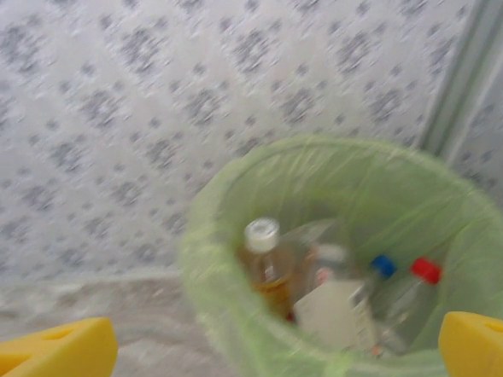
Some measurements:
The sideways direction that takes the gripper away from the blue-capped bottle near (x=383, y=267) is left.
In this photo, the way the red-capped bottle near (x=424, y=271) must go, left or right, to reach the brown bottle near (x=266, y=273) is left.
